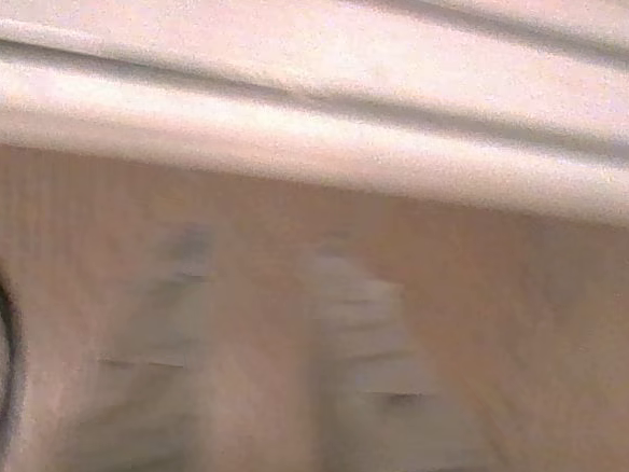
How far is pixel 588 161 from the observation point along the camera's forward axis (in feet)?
1.202

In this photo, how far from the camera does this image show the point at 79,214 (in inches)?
12.55

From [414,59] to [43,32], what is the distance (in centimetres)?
14.5

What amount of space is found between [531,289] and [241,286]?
0.212 metres

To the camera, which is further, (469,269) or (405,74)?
(469,269)

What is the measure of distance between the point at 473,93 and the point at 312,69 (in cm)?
7.8

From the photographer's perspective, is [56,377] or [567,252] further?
[567,252]

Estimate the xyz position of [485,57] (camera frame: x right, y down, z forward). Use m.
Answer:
(0.067, -0.072, 0.310)

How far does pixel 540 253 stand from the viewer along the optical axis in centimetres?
48.0

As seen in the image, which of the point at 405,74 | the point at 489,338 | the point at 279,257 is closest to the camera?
the point at 405,74

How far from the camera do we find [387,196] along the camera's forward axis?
0.402m

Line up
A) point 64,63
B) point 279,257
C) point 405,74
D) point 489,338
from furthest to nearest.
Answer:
point 489,338 > point 279,257 > point 405,74 > point 64,63

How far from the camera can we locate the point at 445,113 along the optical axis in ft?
1.029

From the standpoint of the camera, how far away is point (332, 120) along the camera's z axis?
11.39 inches

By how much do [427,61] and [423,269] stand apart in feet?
0.550

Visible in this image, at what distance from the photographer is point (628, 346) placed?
1.857 feet

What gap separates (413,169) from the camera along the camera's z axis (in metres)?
0.321

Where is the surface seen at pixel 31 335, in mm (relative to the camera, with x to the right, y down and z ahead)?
(-141, 49, 328)

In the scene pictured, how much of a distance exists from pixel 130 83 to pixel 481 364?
339 millimetres

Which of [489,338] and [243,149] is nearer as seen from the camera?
[243,149]

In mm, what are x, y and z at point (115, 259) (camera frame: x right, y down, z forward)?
(-99, 11, 336)

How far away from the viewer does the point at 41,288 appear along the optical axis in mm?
322

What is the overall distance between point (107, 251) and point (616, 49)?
0.808ft
